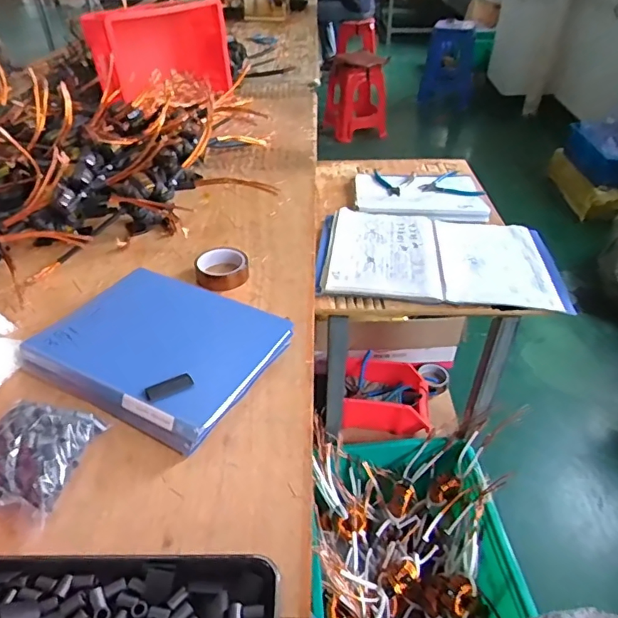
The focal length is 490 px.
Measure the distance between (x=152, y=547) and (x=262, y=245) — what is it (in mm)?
582

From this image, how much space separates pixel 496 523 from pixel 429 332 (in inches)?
21.94

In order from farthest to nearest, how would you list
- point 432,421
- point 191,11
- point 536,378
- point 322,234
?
point 536,378 → point 191,11 → point 432,421 → point 322,234

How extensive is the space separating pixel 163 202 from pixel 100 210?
186mm

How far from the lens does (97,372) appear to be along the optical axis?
64.4cm

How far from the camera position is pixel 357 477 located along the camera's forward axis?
121.1 centimetres

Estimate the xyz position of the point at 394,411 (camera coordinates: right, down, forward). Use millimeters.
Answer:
(206, 249, 1195)

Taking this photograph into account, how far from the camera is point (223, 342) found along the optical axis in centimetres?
70.5

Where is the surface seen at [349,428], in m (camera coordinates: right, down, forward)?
(0.098, 0.290, 1.201)

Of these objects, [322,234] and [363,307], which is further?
[322,234]

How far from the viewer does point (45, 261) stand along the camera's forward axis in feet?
3.016

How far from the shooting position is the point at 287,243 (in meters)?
0.944

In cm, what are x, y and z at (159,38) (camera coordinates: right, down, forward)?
(-45.2, -81.8, 149.4)

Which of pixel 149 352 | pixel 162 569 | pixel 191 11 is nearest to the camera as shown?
pixel 162 569

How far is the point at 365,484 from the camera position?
120.2 centimetres

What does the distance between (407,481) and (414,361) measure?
36.6 cm

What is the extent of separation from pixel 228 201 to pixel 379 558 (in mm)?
891

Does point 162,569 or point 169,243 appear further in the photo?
point 169,243

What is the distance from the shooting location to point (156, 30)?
4.841ft

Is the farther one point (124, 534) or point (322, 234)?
point (322, 234)

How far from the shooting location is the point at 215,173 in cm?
121.0

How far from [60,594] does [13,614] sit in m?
0.039

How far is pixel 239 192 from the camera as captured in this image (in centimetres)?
112.7
